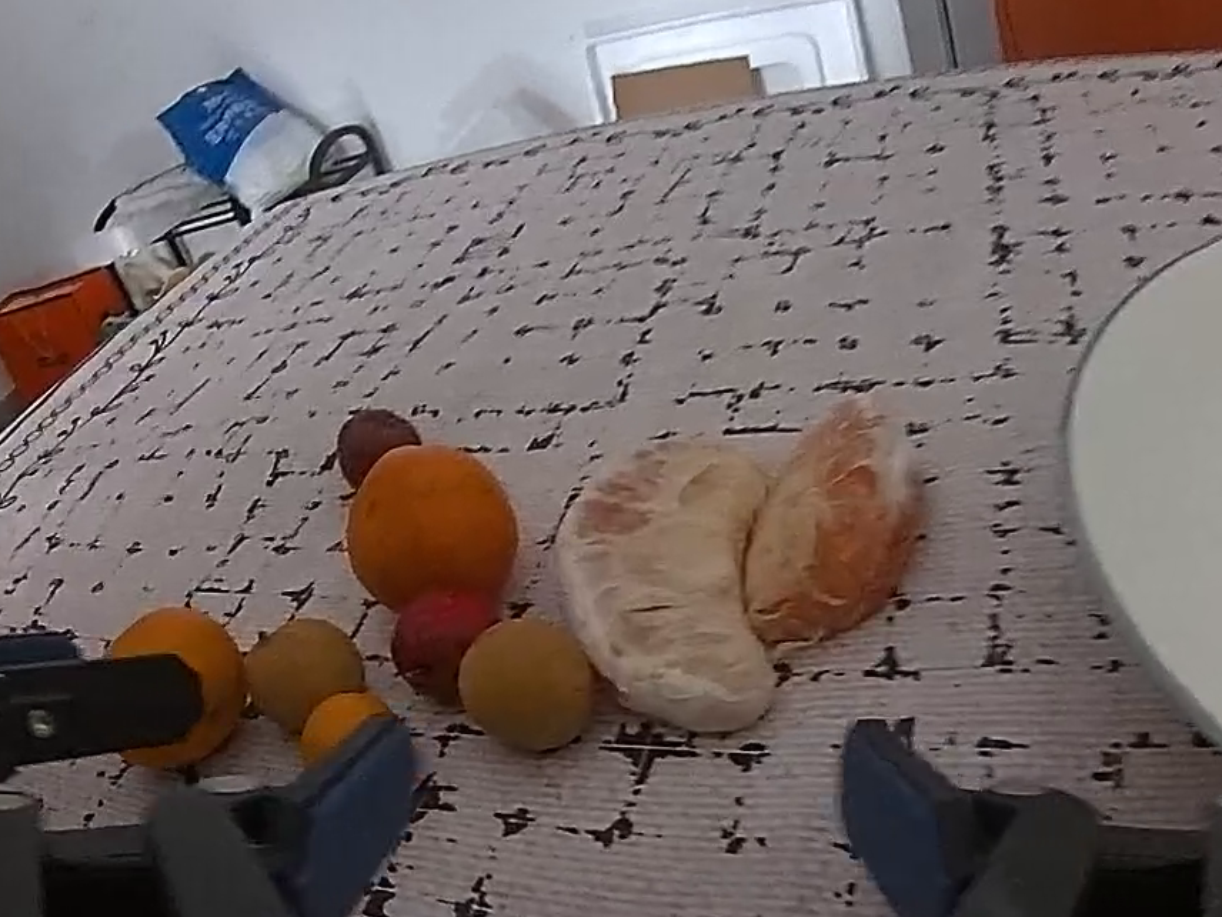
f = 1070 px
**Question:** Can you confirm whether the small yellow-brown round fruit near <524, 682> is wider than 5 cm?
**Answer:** no

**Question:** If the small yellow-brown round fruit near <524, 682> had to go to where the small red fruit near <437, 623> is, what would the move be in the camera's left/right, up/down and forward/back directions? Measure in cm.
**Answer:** left: 2.0, up: 0.9, forward: 1.7

